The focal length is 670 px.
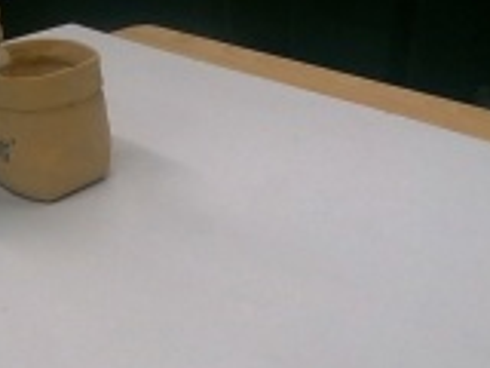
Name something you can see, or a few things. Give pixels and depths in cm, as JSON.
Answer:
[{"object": "pot", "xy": [47, 120], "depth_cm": 36.4}]

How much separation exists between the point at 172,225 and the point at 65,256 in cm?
6.1

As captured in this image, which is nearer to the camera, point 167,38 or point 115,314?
point 115,314

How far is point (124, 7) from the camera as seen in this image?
0.96m

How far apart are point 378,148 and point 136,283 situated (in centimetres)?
20.5

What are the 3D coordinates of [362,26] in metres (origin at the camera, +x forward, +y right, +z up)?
(1.616, 0.271, 0.369)

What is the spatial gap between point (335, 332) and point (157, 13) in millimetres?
835

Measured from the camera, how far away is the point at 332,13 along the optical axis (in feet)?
5.34

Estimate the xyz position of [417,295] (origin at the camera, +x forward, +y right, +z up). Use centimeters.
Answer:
(31.1, 7.7, -5.1)

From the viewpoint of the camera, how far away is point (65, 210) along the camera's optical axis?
14.75 inches

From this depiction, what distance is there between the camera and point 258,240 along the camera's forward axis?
0.35 m

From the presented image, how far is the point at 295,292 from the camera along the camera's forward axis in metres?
0.31

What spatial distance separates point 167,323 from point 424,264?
0.13m

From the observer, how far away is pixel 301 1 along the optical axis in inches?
64.70

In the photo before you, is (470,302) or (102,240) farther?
(102,240)

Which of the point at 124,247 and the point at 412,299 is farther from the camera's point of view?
the point at 124,247

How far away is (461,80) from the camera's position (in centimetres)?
196.4

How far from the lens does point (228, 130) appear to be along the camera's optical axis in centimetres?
47.3
